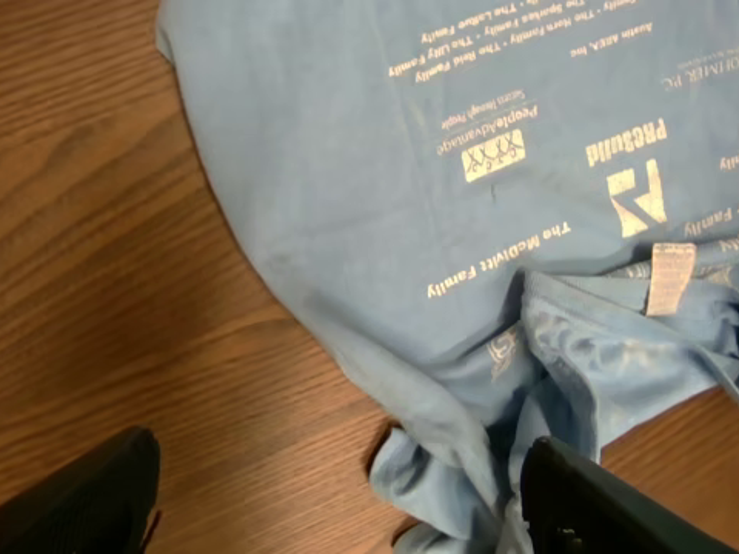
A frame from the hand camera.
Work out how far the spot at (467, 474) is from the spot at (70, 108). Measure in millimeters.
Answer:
288
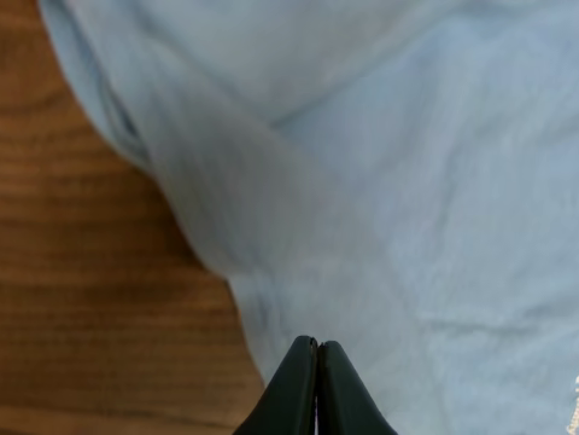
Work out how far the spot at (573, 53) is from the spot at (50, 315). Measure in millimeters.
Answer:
231
